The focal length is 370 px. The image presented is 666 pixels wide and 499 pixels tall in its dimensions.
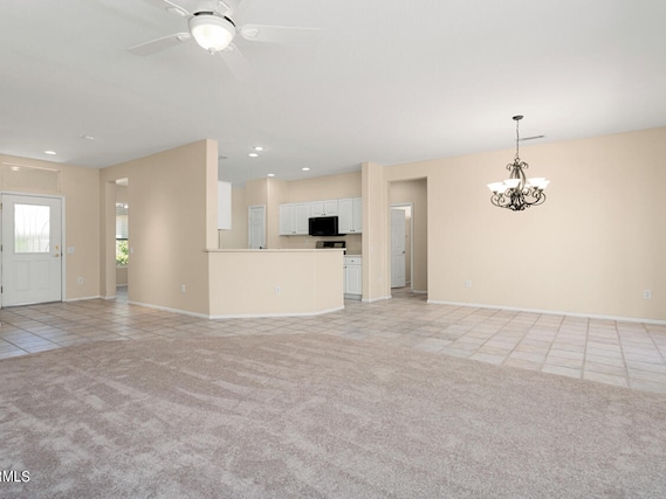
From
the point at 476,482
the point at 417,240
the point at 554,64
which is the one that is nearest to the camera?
the point at 476,482

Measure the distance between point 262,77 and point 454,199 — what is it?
4262mm

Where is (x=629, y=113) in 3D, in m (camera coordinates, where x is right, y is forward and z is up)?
(3.43, 4.47, 1.58)

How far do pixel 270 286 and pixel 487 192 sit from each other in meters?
3.84

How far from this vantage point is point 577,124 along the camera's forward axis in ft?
15.9

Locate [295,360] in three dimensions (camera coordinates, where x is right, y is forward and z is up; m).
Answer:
(-0.34, 3.34, -0.99)

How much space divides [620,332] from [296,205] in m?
6.16

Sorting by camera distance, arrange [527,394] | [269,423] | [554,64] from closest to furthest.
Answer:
1. [269,423]
2. [527,394]
3. [554,64]

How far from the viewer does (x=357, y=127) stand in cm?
493

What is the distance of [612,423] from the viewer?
2212 millimetres

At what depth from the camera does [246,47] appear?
2.89m

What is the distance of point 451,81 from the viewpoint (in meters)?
3.53

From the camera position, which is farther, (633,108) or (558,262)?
(558,262)

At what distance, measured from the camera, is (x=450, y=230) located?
6675 mm

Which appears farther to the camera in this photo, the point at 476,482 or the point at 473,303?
the point at 473,303

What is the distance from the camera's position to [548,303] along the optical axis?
18.9 ft

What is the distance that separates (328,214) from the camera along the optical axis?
320 inches

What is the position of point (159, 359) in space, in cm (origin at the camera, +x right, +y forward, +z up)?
(-157, 334, -100)

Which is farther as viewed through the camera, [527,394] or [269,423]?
[527,394]

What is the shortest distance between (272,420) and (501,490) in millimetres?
1220

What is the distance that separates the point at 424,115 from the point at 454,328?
103 inches

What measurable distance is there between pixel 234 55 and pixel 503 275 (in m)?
5.28

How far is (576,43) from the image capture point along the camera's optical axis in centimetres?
288
